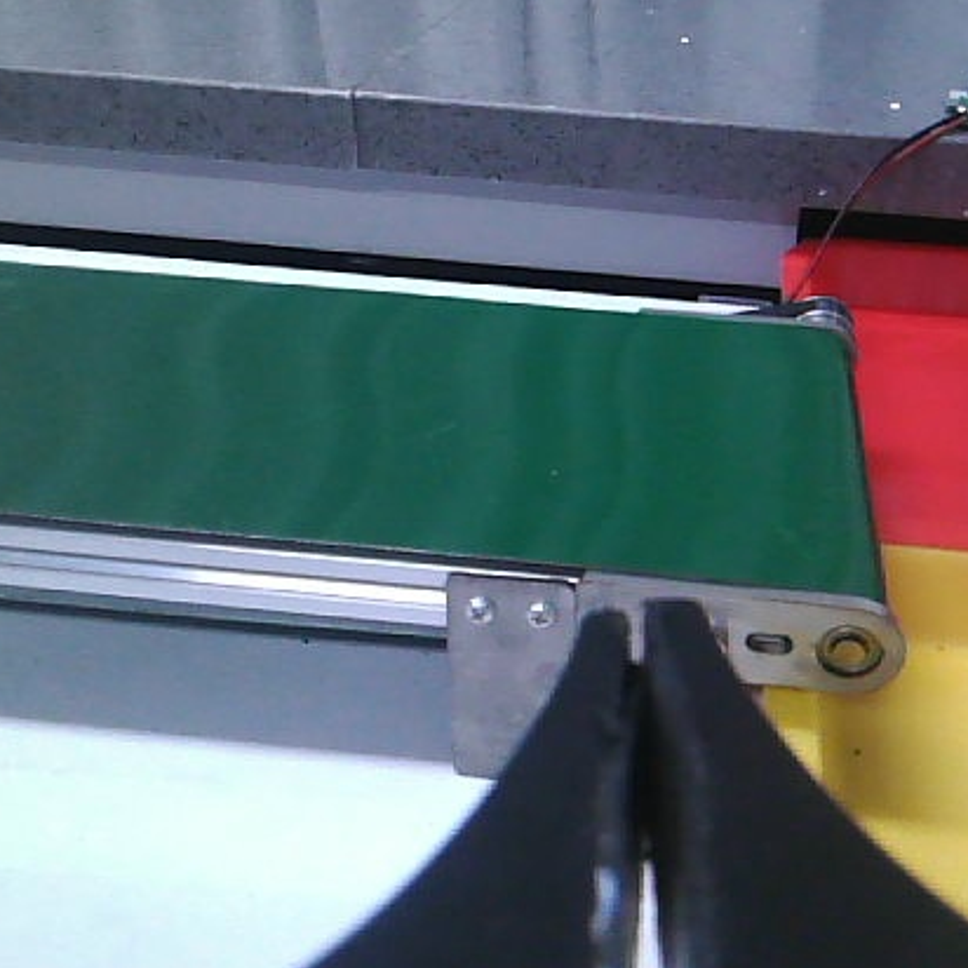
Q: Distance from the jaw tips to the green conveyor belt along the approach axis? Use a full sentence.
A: The forward distance from the fingertips along the tool axis to the green conveyor belt is 21.8 centimeters.
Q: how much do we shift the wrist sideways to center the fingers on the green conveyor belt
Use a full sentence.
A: The side offset from the fingertips to the green conveyor belt works out to 0.6 centimeters to the right.
